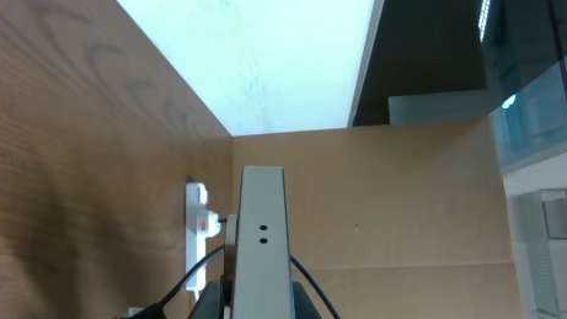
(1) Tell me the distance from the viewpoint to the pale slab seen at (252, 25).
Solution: 25 in from the camera.
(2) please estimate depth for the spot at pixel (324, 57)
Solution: Around 29 in.
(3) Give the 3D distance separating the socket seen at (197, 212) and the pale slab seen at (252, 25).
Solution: It comes to 14 in.
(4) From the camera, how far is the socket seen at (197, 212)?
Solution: Somewhere near 30 in.
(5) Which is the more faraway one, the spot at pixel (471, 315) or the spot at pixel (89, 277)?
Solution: The farther one is the spot at pixel (471, 315).
